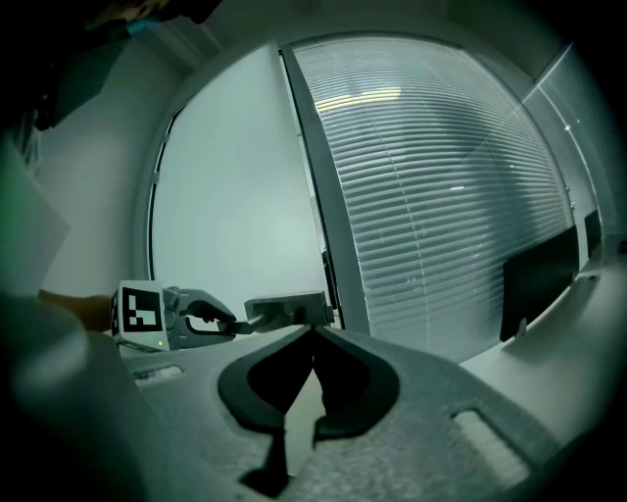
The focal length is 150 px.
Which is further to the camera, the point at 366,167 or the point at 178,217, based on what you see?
the point at 178,217

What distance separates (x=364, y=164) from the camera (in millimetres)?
331

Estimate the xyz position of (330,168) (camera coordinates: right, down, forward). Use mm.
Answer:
(39, -194, 328)

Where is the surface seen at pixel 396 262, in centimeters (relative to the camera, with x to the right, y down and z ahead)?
(18.8, 3.0, 31.4)

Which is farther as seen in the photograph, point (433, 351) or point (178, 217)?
point (178, 217)

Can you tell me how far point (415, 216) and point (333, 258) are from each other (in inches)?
8.77

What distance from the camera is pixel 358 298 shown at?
12.03 inches

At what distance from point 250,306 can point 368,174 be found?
393 millimetres

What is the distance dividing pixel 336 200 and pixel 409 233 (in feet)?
0.612

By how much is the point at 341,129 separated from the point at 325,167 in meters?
0.144

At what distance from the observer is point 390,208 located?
1.047ft

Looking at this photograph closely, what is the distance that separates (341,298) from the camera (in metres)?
0.313

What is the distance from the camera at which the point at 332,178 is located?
325 mm

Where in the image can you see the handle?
[287,309]

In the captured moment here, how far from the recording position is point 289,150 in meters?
0.381

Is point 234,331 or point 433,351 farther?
point 433,351

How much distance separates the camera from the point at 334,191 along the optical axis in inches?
12.72

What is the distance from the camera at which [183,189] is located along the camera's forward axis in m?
0.469
